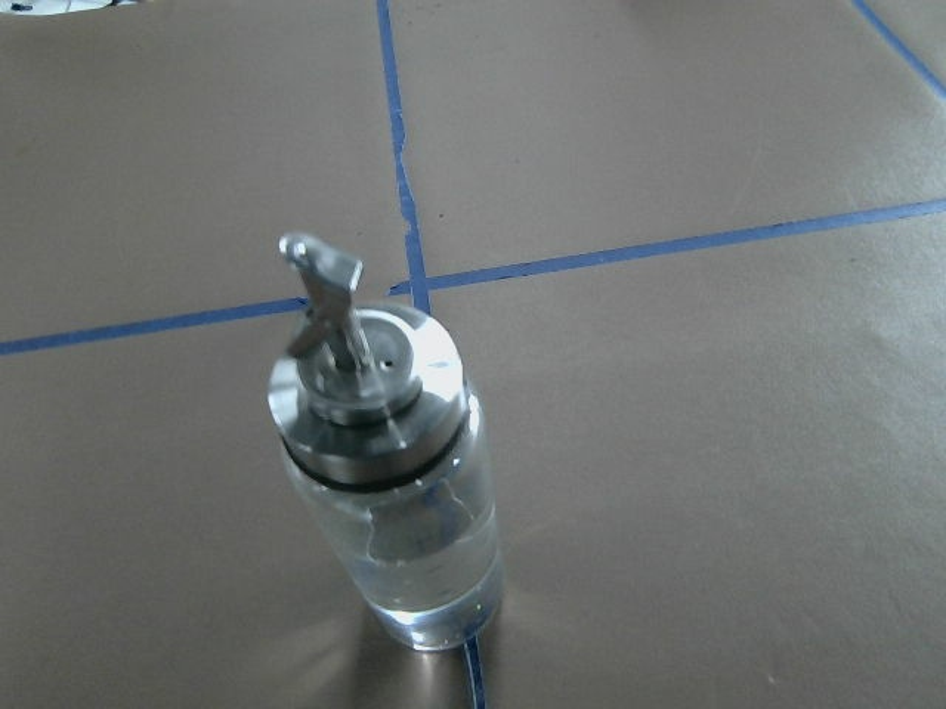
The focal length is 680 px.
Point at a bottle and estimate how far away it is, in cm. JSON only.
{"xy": [376, 409], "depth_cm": 16.7}
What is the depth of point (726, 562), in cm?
31.0
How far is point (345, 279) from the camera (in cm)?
14.7
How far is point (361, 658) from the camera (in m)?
0.29
